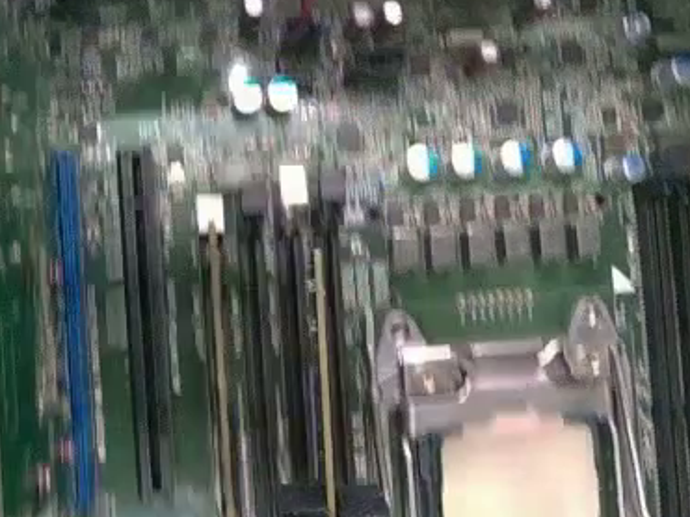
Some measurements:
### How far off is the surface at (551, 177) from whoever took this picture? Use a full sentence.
From where the picture was taken, the surface at (551, 177) is about 213 millimeters away.

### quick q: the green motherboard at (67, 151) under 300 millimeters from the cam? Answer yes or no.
Yes

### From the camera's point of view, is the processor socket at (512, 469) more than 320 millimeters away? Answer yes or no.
No

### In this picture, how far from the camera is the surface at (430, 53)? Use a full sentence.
The range from the camera to the surface at (430, 53) is 208 millimeters.

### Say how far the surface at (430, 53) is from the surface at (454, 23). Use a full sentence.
The estimated distance from the surface at (454, 23) to the surface at (430, 53) is 11 millimeters.

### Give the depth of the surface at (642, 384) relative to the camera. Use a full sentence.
The z-distance from the camera to the surface at (642, 384) is 218 millimeters.

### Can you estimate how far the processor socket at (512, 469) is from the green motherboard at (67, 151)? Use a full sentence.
The processor socket at (512, 469) lies at a distance from the green motherboard at (67, 151) of about 145 millimeters.

